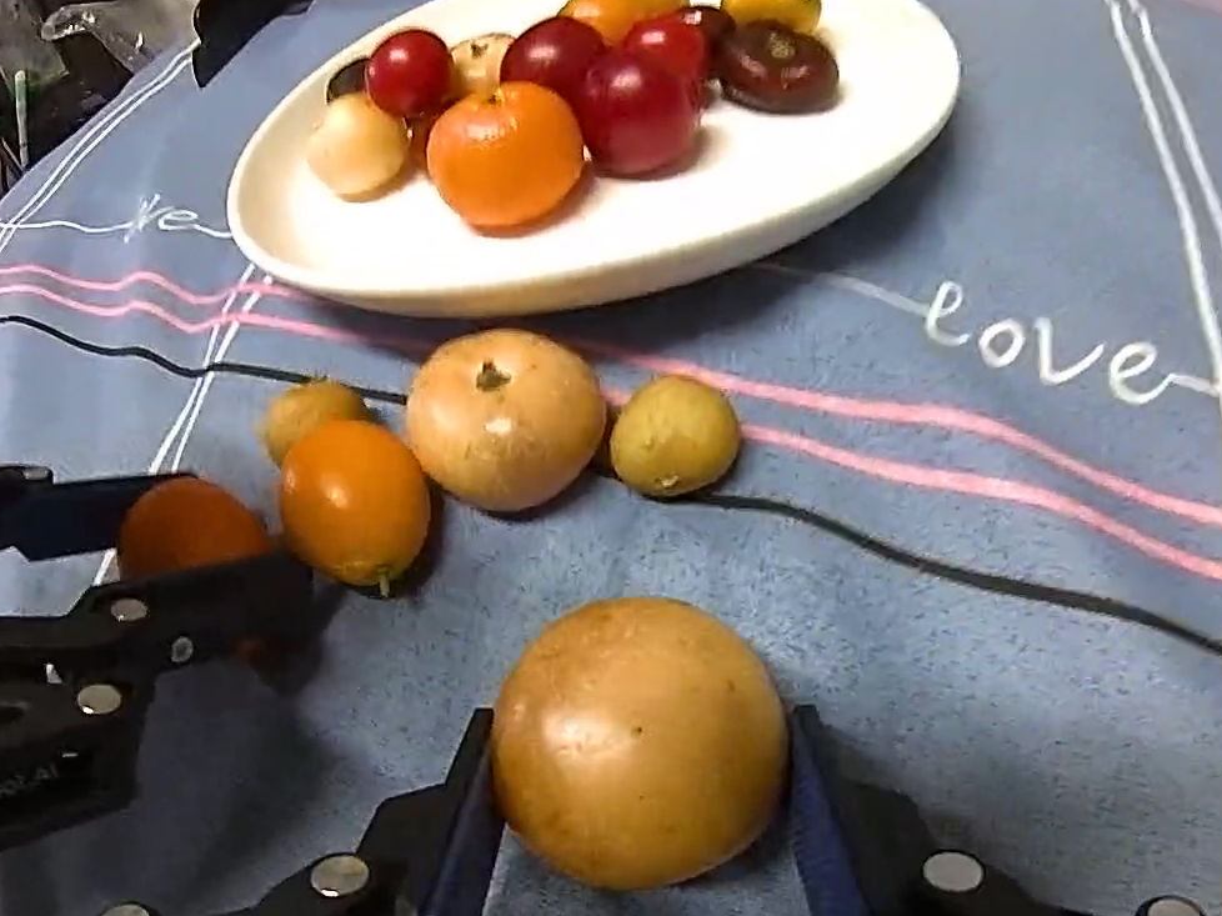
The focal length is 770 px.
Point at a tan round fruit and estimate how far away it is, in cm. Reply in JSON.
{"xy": [636, 744], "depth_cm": 10.0}
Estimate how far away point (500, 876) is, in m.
0.135
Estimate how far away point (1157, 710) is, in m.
0.124
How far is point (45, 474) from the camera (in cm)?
14.2
